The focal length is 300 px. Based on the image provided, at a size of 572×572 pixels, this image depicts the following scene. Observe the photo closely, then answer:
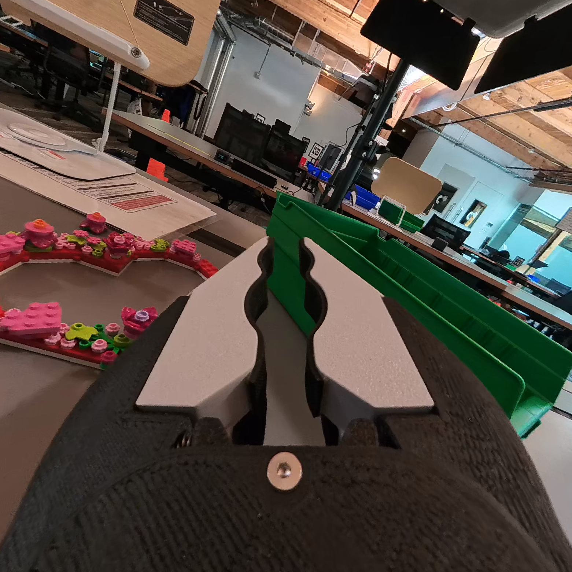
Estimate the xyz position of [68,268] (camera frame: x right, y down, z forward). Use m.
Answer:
(-0.168, -0.014, 0.228)

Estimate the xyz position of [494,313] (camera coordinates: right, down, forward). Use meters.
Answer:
(0.239, 0.030, 0.341)

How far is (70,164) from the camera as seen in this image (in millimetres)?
384

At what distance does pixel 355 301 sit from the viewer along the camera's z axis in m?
0.094

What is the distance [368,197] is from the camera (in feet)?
6.490

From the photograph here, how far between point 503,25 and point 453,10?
0.070 m

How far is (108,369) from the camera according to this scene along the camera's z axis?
0.074 metres

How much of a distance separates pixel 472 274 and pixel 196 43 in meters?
1.771

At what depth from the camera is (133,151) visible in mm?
3583

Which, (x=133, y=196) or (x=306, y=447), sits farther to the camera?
(x=133, y=196)

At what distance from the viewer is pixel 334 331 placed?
84mm

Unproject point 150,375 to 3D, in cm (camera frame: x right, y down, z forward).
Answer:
(-3.3, 2.1, 7.2)

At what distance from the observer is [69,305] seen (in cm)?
20.0

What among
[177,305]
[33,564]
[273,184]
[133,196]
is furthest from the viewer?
[273,184]

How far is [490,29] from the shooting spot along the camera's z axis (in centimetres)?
39.8

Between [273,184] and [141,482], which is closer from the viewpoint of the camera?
[141,482]

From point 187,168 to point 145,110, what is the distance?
133.01 inches

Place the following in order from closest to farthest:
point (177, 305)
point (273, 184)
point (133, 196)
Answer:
point (177, 305) < point (133, 196) < point (273, 184)

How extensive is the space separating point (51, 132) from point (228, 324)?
0.564 meters

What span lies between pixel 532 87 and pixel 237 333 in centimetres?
661.0

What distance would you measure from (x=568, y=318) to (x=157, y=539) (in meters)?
2.862

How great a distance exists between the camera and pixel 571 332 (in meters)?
2.574
